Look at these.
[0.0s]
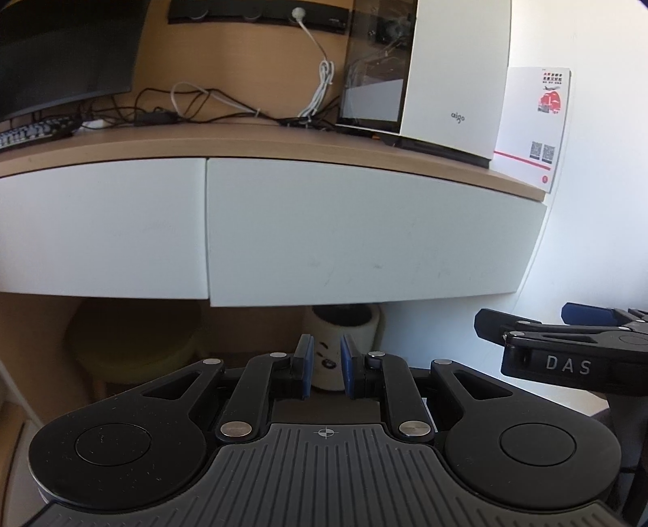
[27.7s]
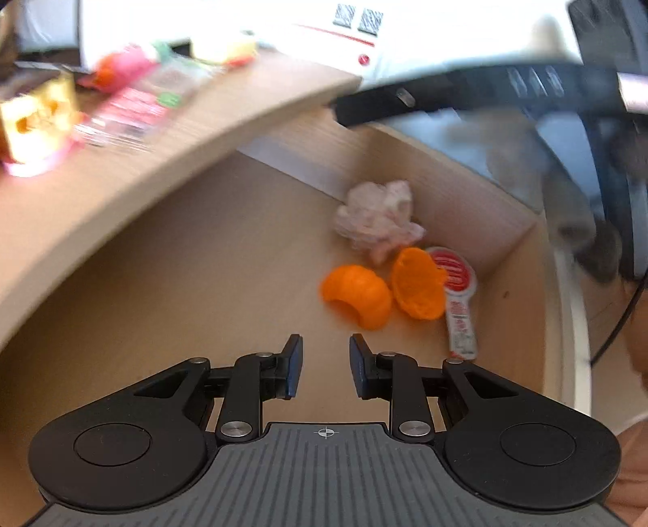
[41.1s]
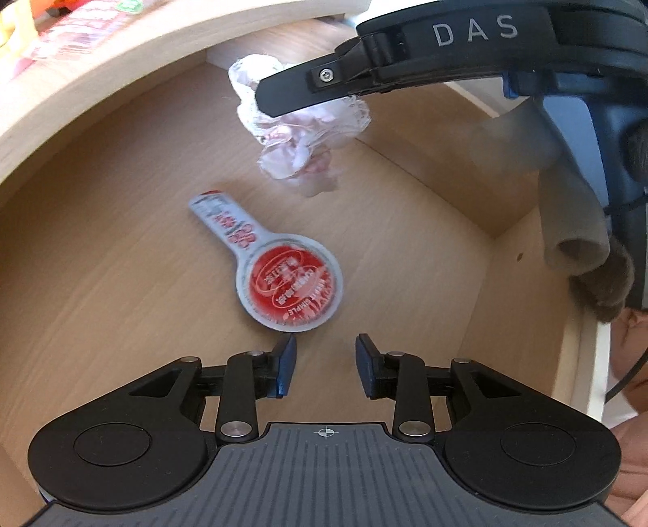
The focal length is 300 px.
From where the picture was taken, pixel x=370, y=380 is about 103 mm away.
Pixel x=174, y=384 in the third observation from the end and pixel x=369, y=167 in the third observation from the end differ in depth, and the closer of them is pixel x=174, y=384 in the third observation from the end.
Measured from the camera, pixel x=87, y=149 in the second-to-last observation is 101 mm away.
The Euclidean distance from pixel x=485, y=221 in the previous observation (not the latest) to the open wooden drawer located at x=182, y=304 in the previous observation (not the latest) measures 260 mm.
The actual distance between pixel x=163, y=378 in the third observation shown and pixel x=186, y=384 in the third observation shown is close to 12 mm.
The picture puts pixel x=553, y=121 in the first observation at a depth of 341 mm.
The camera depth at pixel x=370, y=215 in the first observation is 329 mm.
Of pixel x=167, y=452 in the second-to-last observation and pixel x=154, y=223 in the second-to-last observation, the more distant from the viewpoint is pixel x=154, y=223 in the second-to-last observation.
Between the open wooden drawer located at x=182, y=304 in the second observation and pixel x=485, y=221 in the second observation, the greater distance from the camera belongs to pixel x=485, y=221 in the second observation.
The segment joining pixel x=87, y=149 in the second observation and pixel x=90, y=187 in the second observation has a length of 35 mm.
